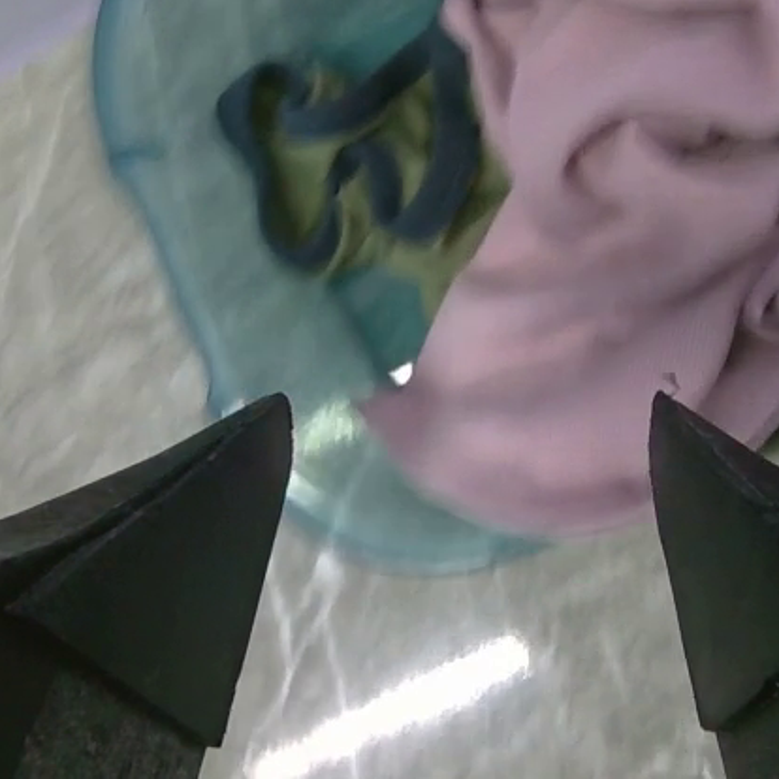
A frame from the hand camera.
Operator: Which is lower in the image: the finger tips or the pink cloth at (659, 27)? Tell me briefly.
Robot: In the image, the finger tips appear lower than the pink cloth at (659, 27).
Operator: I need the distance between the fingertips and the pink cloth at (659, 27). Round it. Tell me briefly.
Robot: About 0.12m.
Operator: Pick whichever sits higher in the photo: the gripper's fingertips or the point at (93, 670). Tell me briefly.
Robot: The gripper's fingertips are higher in the photo.
